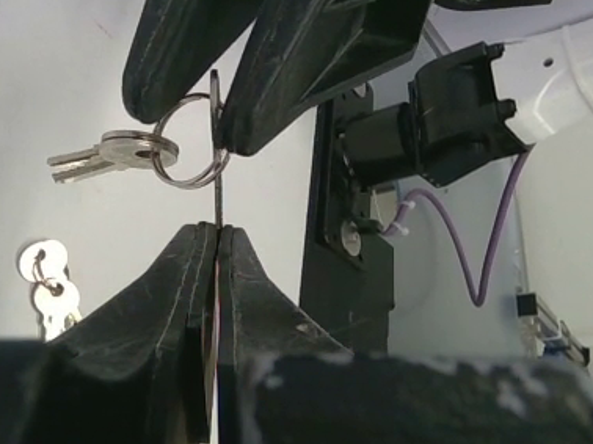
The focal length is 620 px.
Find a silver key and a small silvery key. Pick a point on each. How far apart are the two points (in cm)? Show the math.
Silver key: at (124, 149), depth ≈ 14.9 cm
Small silvery key: at (44, 259), depth ≈ 27.8 cm
Offset across the image ≈ 7.6 cm
Depth offset = 27.8 − 14.9 = 12.9 cm
Straight-line distance = √(offset across the image² + depth offset²) = √(7.6² + 12.9²) = 15.0 cm
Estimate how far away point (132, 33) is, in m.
0.363
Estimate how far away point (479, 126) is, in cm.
43.2
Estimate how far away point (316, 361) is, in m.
0.034
